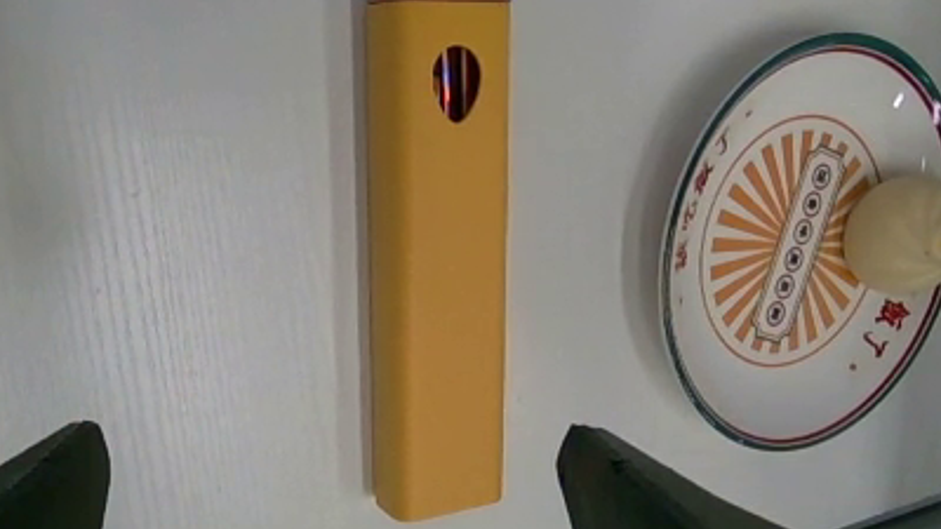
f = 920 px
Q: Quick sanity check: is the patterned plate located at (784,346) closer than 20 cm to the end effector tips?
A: no
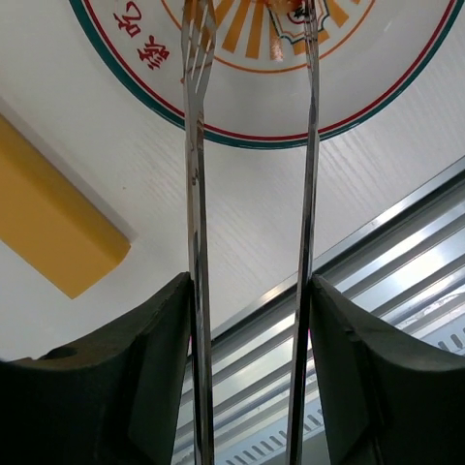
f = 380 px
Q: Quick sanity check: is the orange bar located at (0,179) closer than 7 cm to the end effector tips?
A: no
